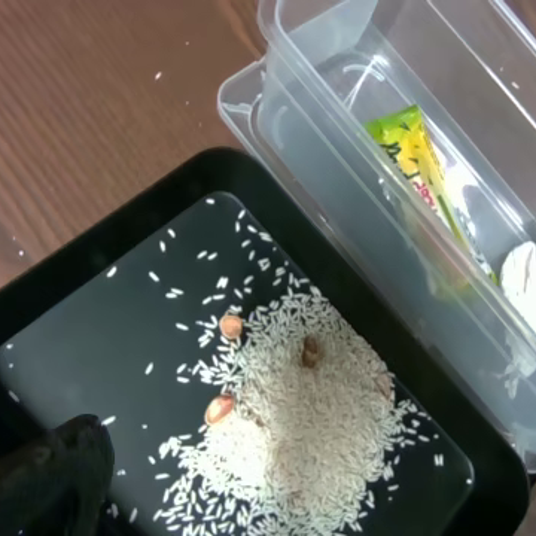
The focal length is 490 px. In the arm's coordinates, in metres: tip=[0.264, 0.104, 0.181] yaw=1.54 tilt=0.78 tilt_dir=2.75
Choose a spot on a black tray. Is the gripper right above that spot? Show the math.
Black tray: at (69, 367)
Where the gripper would land: (216, 415)
Error right in the image ≈ -0.079 m
Error up in the image ≈ 0.025 m
Image right, in the arm's axes = (cos(yaw), sin(yaw)) = (cos(1.54), sin(1.54)) = (0.031, 1.000)
Image up, in the arm's axes = (-sin(yaw), cos(yaw)) = (-1.000, 0.031)
Move = error right × image right + error up × image up = -0.079 × (0.031, 1.000) + 0.025 × (-1.000, 0.031) = (-0.027, -0.078) m
Goal = tip + move = (0.264, 0.104) + (-0.027, -0.078) = (0.237, 0.026) m
Distance to move = √((-0.027)² + (-0.078)²) = 0.083 m
Lined up (within 0.02 m)? 0.083 ≥ 0.02, so no
